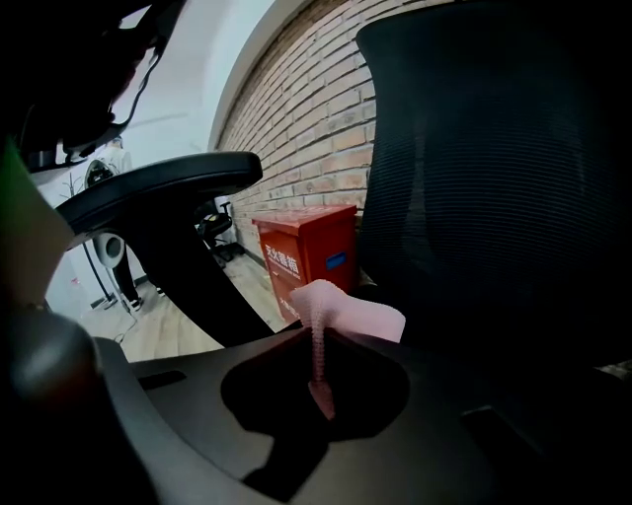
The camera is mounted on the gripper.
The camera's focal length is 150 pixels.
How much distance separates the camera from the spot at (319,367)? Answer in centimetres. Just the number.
9.8
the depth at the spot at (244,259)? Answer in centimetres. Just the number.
170.6
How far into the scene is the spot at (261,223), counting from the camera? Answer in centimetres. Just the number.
49.9
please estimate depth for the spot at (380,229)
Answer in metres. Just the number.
0.184
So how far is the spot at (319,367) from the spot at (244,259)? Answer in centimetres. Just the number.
184.9
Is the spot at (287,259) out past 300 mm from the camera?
yes
